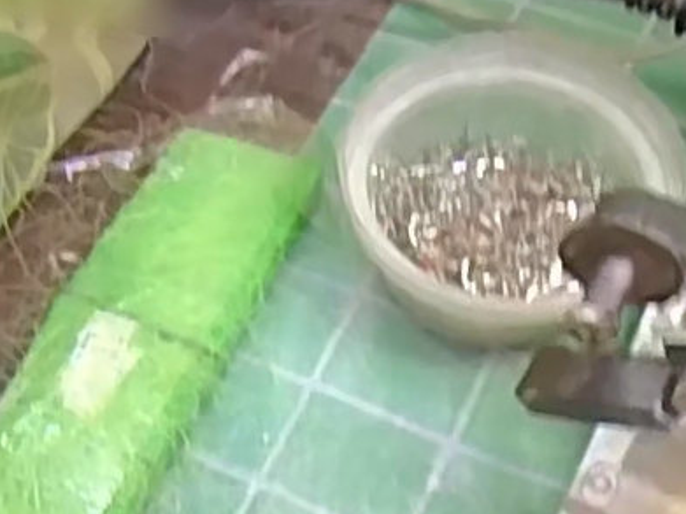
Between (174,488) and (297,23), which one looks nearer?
(174,488)

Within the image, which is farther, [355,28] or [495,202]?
[355,28]

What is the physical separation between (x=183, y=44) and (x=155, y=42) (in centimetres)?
1.1

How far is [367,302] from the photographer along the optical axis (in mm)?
371

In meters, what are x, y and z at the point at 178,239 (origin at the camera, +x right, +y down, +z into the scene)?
(-0.056, -0.006, 0.367)

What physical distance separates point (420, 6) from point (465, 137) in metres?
0.092

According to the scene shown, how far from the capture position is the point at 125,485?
315 mm

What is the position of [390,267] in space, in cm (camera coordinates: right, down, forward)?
(1.4, 0.3, 32.9)

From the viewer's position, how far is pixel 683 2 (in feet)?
1.229

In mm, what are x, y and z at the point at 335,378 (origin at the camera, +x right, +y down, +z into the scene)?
(-2, 39, 353)

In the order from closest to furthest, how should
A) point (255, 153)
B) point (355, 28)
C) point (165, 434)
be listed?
point (165, 434) → point (255, 153) → point (355, 28)

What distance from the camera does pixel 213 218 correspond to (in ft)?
1.224

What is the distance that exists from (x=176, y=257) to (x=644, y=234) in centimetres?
18.3

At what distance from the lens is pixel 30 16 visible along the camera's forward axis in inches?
14.60

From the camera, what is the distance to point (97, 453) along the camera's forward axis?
0.321 metres

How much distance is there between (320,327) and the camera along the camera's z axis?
1.192 feet

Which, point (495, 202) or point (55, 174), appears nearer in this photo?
point (495, 202)

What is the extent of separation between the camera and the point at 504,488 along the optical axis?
13.09 inches

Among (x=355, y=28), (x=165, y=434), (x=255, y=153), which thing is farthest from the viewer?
(x=355, y=28)

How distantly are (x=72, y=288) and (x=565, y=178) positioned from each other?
0.164 metres

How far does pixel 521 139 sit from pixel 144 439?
0.529ft

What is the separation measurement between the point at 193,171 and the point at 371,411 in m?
0.107

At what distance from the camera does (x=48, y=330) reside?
1.142 feet
